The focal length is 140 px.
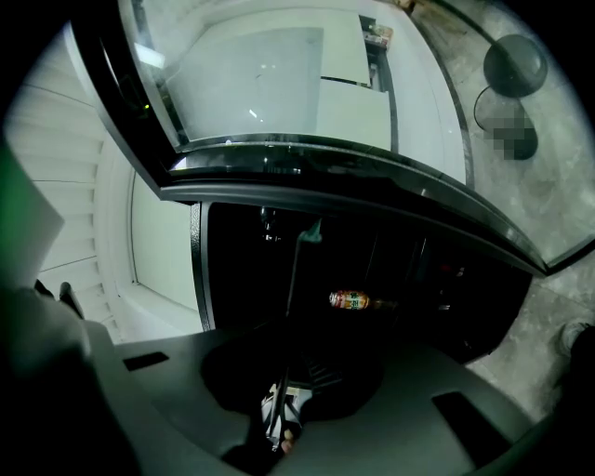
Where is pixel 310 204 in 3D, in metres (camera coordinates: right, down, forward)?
(0.009, -0.023, 0.091)

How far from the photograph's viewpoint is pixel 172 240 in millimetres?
782

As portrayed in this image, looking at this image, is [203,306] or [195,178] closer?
[195,178]

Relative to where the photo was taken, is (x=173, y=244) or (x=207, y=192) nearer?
(x=207, y=192)

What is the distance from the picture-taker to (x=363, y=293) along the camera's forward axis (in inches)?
14.94

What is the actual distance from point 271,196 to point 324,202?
3.4cm

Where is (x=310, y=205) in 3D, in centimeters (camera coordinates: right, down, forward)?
(0.9, -2.2, 9.0)

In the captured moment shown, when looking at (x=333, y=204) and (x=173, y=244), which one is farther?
(x=173, y=244)

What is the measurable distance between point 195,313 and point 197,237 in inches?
42.39

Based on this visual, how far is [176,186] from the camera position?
0.302 feet

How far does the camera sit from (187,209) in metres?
0.740

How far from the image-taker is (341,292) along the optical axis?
1.229 ft

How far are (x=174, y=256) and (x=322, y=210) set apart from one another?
1.137 meters

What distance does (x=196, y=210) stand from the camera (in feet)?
0.502

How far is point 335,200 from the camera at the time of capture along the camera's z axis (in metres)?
0.082

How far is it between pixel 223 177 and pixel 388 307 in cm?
50.1

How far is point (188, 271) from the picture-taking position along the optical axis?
801 mm

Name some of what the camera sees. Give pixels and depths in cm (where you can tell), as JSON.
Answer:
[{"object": "bottle", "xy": [352, 300], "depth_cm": 36.1}, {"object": "dark round bin", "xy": [516, 66]}]
